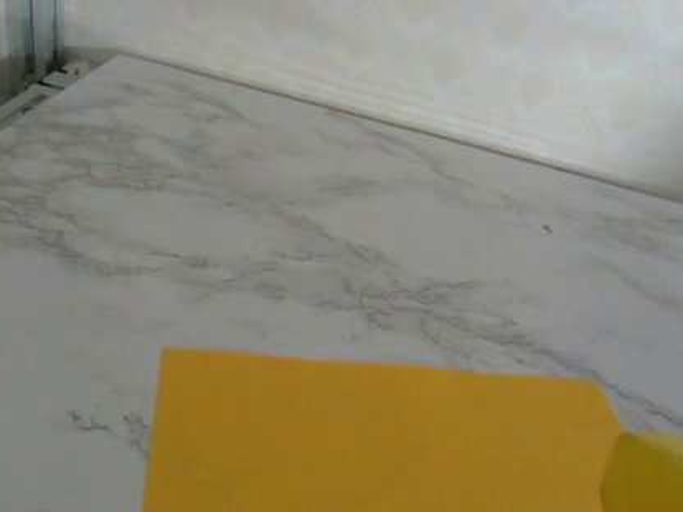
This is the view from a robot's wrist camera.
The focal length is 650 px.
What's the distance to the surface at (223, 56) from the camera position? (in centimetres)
49.6 cm.
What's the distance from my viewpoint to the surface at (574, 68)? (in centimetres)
The surface at (574, 68) sits about 45.6 cm away.
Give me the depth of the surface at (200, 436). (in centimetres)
Close to 23.2 cm.
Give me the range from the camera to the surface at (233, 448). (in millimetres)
Close to 232 mm.
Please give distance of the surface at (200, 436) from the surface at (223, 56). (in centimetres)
Roughly 34.6 cm in a straight line.
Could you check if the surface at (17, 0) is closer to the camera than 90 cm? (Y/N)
Y.
